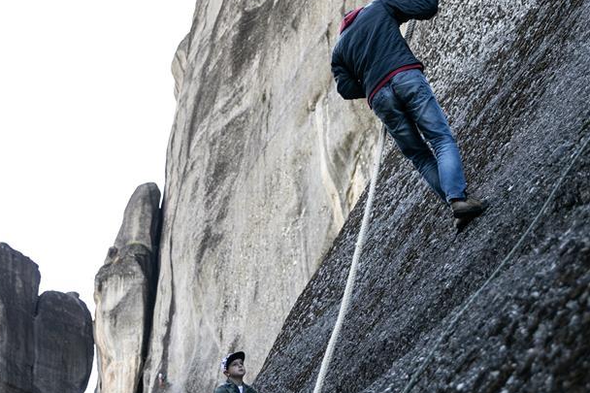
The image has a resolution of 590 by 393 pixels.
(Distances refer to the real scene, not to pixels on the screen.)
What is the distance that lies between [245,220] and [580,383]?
2176 centimetres

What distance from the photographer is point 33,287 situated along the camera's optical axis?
40.2m

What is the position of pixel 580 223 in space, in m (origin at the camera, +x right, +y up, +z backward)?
(1.30, -0.12, -3.86)

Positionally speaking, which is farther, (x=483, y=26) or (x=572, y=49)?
(x=483, y=26)

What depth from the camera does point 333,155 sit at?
63.9ft

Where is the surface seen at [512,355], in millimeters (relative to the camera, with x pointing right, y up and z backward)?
(876, -640, -3426)

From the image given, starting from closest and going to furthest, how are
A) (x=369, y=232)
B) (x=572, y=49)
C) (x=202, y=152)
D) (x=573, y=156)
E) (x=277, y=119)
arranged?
(x=573, y=156) → (x=572, y=49) → (x=369, y=232) → (x=277, y=119) → (x=202, y=152)

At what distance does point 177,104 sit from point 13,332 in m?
12.6

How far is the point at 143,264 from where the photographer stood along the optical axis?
3337 cm

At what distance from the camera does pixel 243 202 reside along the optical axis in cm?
2496

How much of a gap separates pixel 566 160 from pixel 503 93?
8.61 feet

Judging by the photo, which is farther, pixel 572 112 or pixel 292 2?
pixel 292 2

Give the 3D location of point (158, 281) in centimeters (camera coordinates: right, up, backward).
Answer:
(-504, -317, -3235)

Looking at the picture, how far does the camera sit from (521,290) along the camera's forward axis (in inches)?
151

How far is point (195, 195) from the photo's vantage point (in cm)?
2850

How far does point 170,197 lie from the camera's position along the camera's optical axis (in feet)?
107

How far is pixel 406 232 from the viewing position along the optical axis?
23.8 ft

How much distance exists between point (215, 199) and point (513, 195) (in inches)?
861

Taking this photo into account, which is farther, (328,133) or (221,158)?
(221,158)

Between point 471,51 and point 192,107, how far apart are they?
21.7 m

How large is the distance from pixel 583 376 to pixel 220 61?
26.6 m

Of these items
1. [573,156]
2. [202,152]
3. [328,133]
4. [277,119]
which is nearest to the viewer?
[573,156]

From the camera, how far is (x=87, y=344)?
4106 cm
